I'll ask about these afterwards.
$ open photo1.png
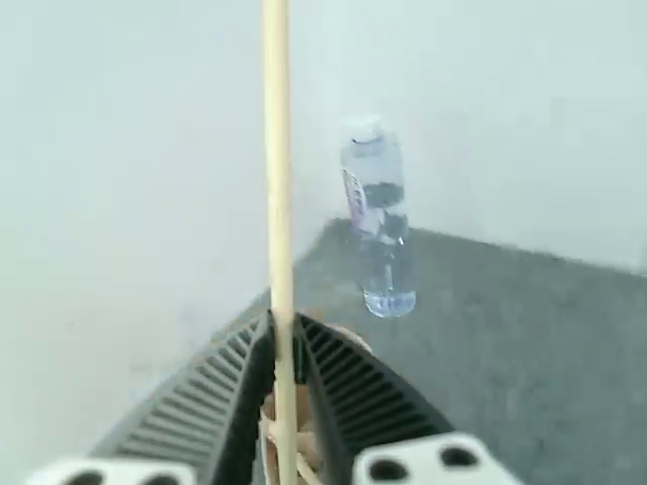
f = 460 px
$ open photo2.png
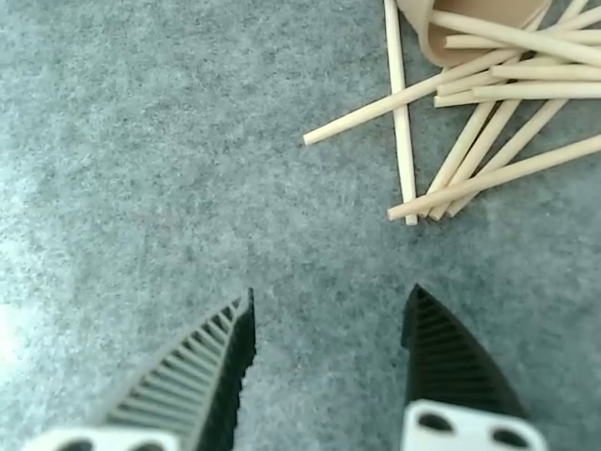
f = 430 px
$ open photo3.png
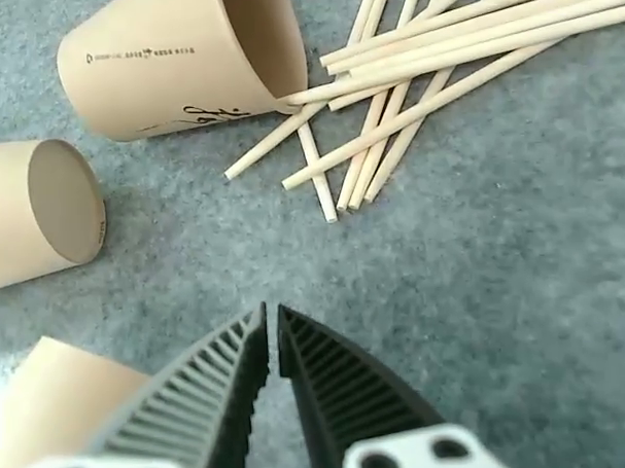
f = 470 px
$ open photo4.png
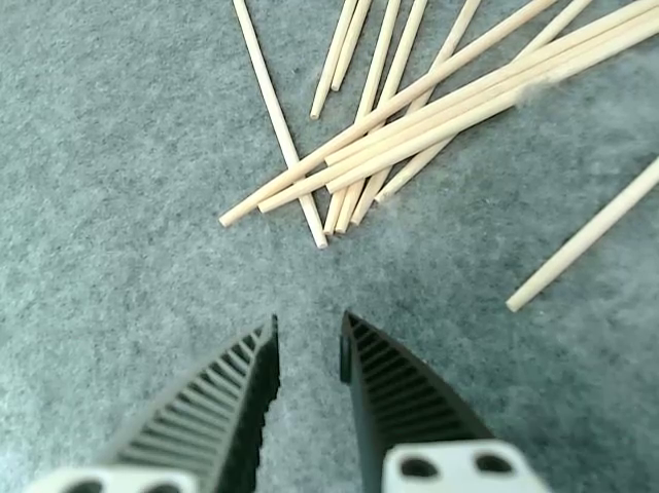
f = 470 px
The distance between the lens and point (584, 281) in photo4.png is 0.131m.
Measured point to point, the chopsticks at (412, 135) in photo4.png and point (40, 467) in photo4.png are 0.169m apart.
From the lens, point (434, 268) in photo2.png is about 0.138m away.
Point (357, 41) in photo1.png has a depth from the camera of 0.586m.
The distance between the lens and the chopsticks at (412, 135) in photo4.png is 0.155m.
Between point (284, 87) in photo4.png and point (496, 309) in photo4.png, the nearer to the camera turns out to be point (496, 309) in photo4.png.
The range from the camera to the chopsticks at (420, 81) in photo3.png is 0.170m.
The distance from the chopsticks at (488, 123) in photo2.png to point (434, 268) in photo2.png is 0.053m.
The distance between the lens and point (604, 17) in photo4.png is 0.154m.
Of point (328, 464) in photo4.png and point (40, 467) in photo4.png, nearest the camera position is point (328, 464) in photo4.png.
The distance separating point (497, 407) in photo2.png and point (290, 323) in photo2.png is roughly 0.073m.
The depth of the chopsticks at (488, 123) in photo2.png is 0.145m.
